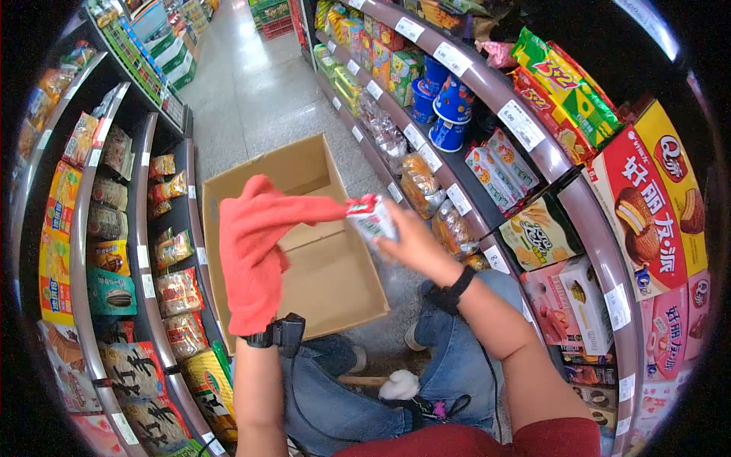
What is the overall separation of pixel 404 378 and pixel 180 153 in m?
1.416

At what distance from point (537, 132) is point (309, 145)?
60.3cm

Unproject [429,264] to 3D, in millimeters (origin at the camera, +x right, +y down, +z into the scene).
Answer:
(100, 69, 347)

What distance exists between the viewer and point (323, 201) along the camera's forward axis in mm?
455

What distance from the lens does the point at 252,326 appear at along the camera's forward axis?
26.4 cm

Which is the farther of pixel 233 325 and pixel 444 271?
pixel 444 271

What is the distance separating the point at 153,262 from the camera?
0.639 metres

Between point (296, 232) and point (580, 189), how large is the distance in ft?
2.957

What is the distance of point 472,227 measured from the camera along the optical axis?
0.558 metres

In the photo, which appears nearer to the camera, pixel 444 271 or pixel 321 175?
pixel 444 271

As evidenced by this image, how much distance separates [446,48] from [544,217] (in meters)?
0.352

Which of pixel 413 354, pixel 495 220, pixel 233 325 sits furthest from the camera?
pixel 413 354

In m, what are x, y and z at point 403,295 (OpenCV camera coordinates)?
(0.144, 0.279, 0.831)

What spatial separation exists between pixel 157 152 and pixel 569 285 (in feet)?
5.461

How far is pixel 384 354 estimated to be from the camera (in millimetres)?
744

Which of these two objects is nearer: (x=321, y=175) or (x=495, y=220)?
(x=495, y=220)

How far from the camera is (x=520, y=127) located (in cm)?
27.1

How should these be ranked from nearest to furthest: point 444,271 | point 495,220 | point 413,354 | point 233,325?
point 233,325
point 444,271
point 495,220
point 413,354

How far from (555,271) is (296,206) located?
50.4 cm

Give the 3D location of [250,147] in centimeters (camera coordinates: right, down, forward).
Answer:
(-60.0, -37.5, 107.8)

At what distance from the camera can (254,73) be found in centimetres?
132.0

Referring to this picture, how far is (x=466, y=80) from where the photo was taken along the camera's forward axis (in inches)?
12.31

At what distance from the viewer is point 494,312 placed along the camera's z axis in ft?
0.916
